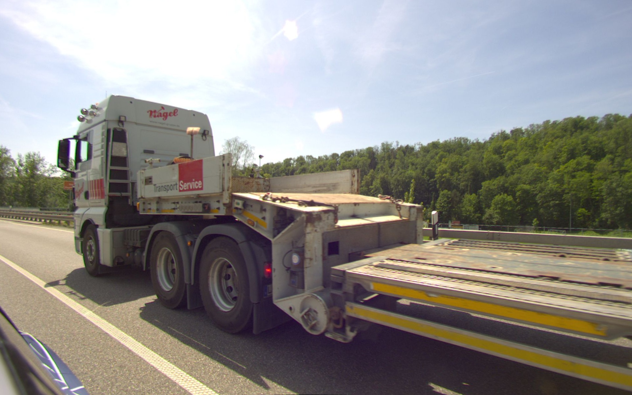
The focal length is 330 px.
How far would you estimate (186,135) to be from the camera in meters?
5.99

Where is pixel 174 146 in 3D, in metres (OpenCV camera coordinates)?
(-2.42, -0.86, 5.83)

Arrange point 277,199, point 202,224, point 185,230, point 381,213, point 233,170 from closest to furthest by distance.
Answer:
point 381,213
point 277,199
point 233,170
point 185,230
point 202,224

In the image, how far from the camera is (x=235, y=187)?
343 centimetres

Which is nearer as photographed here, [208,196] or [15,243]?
[208,196]

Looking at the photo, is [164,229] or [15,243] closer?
[164,229]

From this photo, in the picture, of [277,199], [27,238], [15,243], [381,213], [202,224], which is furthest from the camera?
[27,238]

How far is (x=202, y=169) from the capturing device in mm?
5287

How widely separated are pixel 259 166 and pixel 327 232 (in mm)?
1498

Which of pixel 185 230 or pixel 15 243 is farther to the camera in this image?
pixel 15 243

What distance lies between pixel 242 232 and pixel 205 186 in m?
1.08

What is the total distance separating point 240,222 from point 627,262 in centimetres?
369

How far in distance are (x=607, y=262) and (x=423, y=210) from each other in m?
1.81

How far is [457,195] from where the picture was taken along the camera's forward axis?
4208mm

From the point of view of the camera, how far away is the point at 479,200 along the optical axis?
406 cm

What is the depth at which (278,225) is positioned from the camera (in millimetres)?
4023

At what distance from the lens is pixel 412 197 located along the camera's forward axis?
2465 mm

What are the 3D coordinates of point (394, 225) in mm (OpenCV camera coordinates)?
(607, 204, 2389)

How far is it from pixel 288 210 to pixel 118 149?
4.10 m

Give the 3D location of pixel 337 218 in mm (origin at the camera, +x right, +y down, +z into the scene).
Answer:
(215, 172, 2632)

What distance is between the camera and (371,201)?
2.40 meters

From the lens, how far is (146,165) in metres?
5.38

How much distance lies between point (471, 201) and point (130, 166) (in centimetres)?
494
